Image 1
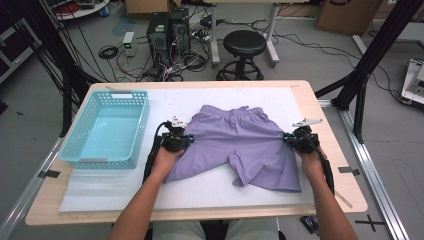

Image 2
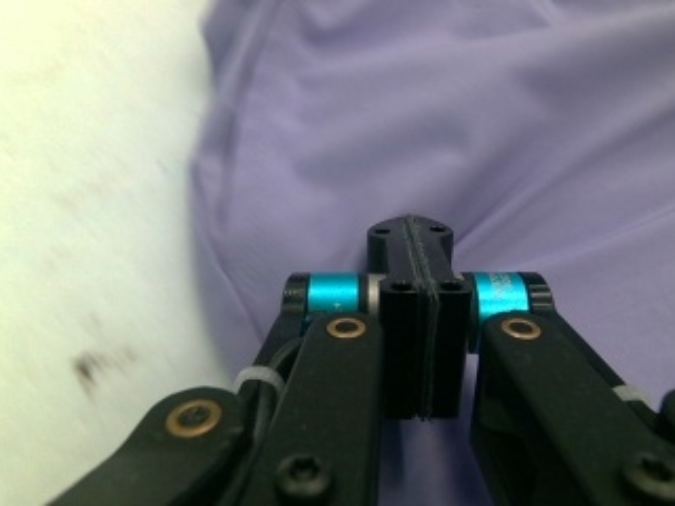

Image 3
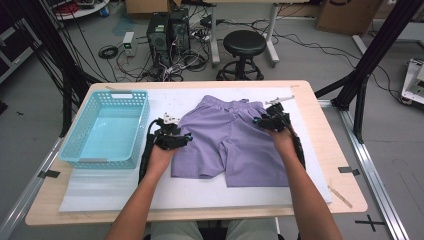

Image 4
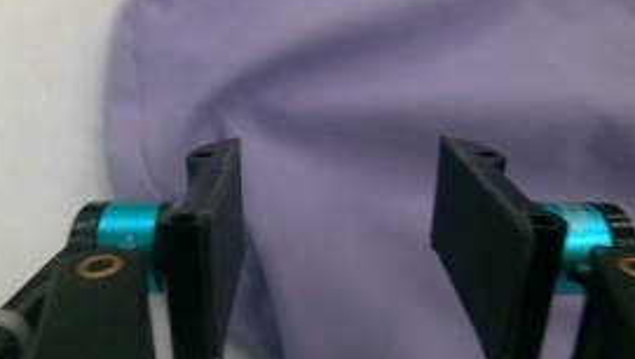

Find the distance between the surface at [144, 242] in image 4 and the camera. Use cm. ~7.8 centimetres.
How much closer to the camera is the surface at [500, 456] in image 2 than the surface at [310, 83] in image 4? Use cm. 9.8 centimetres.
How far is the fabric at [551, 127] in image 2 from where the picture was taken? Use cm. ~14.9 centimetres.
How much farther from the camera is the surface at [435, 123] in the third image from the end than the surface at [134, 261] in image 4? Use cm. 7.4 centimetres.
